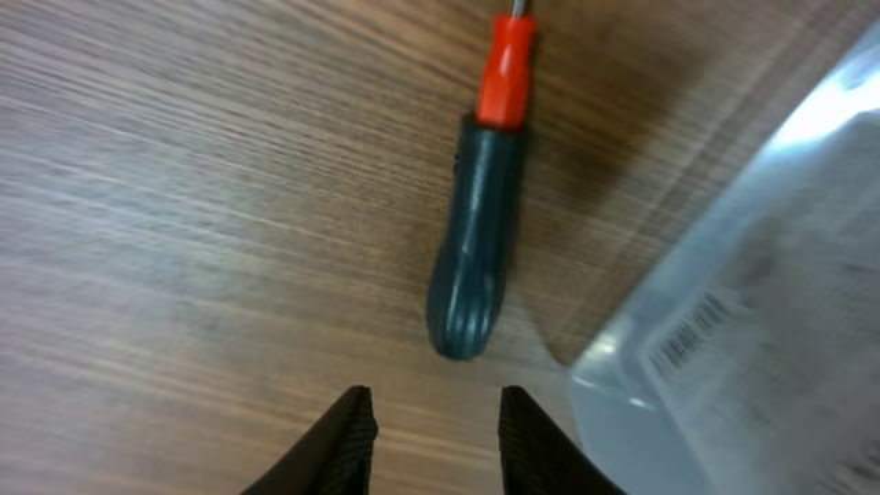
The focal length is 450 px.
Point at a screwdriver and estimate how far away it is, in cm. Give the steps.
Position in the image: (465, 289)
Edge pixels: (454, 173), (519, 185)
Size in pixels = √((519 - 454)² + (185 - 173)²) = 66 px
Real size ≈ 1.7 cm
Depth = focal length × real size / size in pixels = 450 × 1.7 / 66 = 11.6 cm
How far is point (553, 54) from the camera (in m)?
0.112
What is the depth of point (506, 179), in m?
0.113
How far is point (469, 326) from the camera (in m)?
0.132
